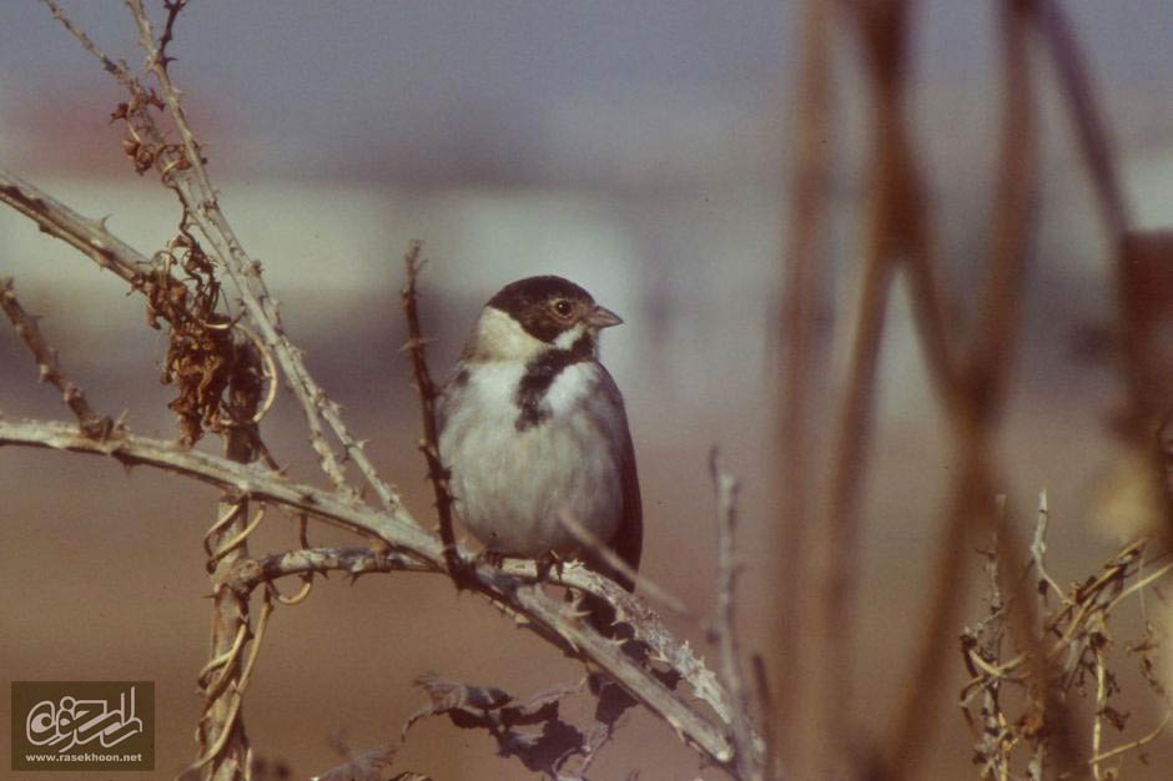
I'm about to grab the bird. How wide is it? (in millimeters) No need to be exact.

Around 50 mm.

